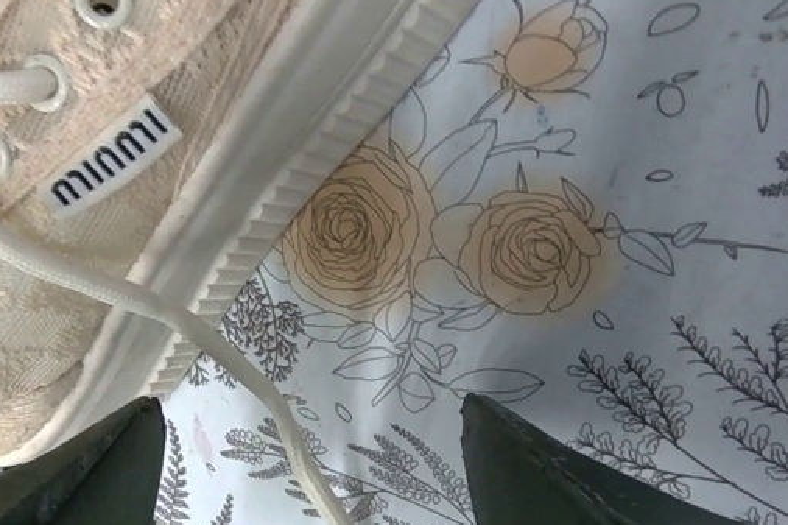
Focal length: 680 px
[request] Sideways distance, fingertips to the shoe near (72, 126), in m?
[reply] left by 0.038m
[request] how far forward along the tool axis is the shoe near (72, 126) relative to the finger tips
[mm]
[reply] about 13mm
